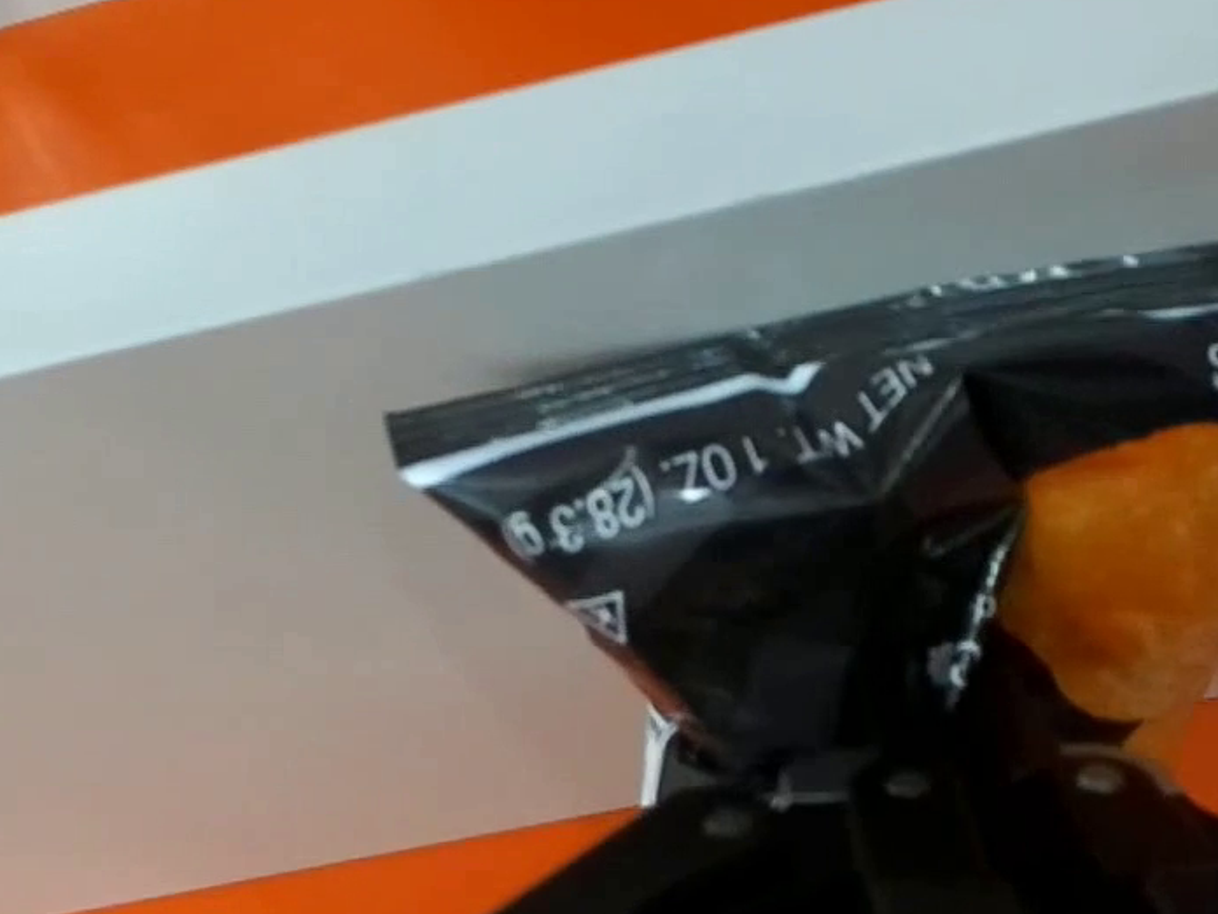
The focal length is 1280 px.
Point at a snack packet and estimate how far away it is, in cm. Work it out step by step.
Pixel: (1035, 449)
Edge pixels: (909, 292), (961, 690)
Apparent size = sqrt((961 - 909)^2 + (690 - 292)^2) = 401 px
True size ≈ 4.6 cm
Depth = focal length * true size / apparent size = 1280 * 4.6 / 401 = 14.7 cm
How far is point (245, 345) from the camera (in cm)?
14.4
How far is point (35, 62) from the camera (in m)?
0.536
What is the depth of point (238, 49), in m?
0.519
